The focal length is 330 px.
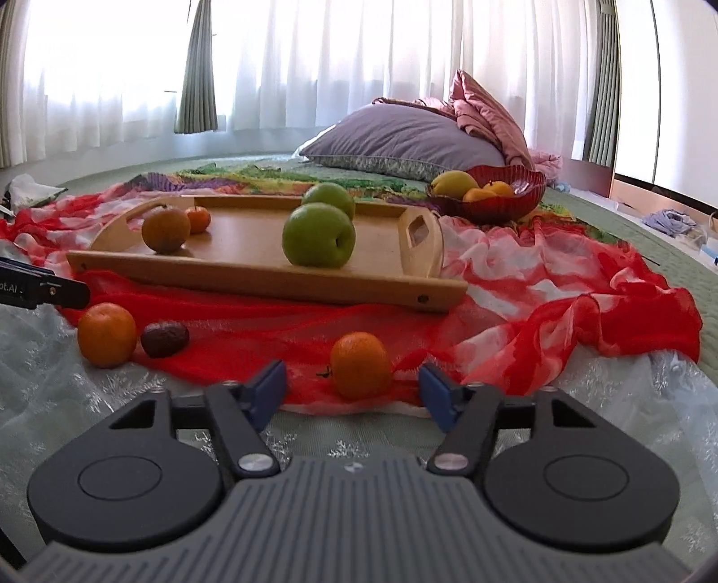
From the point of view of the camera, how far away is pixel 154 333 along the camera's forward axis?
0.166 m

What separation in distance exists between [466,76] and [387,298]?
115.9cm

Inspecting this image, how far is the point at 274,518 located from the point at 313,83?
1831mm

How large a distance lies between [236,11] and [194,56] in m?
0.363

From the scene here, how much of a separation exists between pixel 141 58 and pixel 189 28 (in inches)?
13.63

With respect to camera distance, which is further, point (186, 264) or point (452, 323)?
point (186, 264)

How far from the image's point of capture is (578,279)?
301 mm

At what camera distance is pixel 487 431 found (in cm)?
6.6

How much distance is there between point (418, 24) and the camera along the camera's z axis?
1253 mm

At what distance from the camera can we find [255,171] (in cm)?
80.9

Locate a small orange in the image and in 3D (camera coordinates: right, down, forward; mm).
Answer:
(361, 365), at (2, 36, 147)

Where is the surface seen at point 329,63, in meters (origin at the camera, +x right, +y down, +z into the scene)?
(-0.139, -1.140, 1.435)

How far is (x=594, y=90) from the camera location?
1.163 metres

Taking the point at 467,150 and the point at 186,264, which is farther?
the point at 467,150

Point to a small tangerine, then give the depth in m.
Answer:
(198, 219), 0.340 m

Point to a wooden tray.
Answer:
(251, 274)

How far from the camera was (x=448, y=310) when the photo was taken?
0.231m

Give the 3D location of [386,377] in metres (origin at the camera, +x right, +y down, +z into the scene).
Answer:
(0.014, 0.042, 0.149)

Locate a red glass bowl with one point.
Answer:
[524, 187]

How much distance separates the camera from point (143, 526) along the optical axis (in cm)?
3.4

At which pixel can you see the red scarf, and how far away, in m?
(560, 287), 0.281 m

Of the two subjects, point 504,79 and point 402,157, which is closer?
point 402,157
